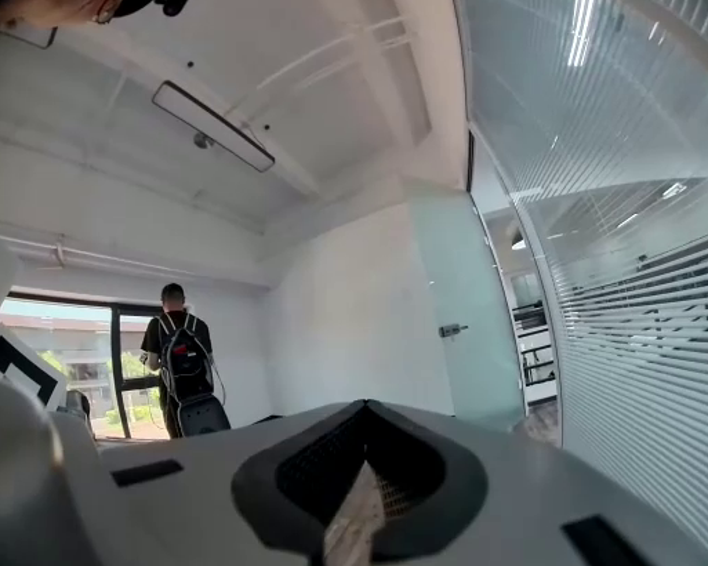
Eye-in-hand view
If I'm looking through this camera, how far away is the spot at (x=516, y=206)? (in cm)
About 92.9 centimeters
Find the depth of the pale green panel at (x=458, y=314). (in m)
About 1.447 meters
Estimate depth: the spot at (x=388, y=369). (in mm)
About 2103 millimeters
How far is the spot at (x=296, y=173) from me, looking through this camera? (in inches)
About 98.8 inches
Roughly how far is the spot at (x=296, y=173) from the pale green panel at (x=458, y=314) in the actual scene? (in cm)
About 248.9 centimeters
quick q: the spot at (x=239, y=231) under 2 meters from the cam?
No
